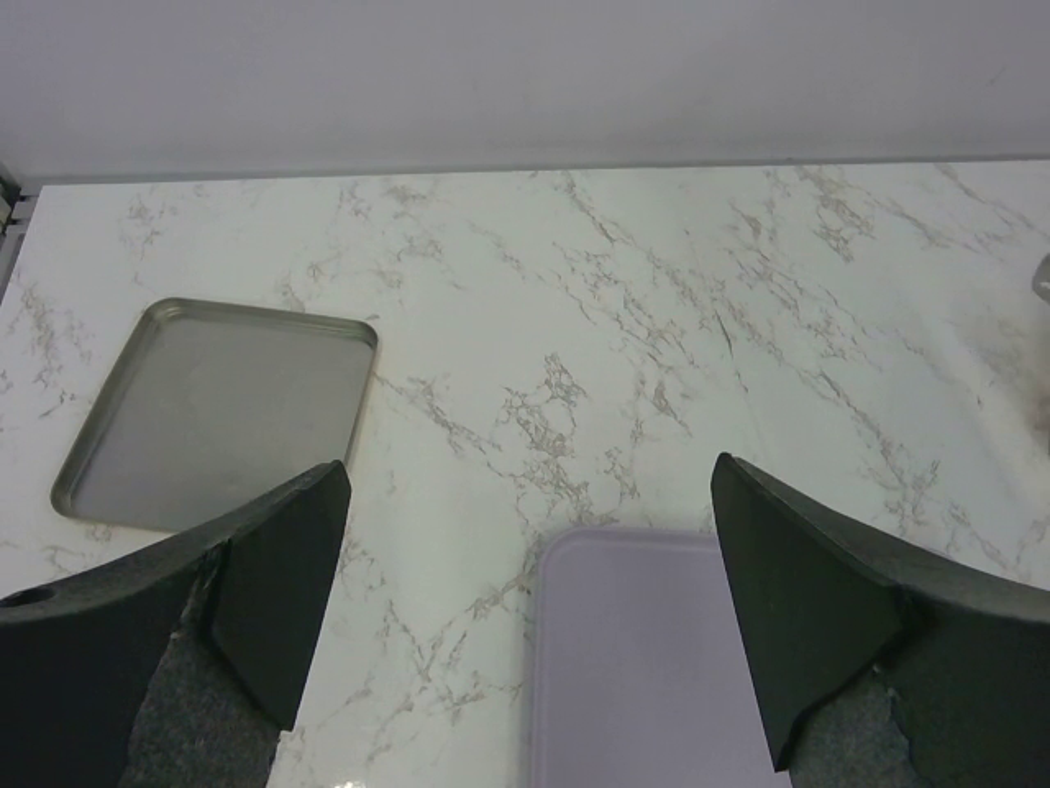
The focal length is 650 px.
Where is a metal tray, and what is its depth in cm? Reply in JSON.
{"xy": [223, 398], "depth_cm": 48.0}
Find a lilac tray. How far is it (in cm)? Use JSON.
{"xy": [643, 696], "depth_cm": 39.5}
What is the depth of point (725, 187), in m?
0.651
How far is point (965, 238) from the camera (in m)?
0.643
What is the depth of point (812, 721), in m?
0.098
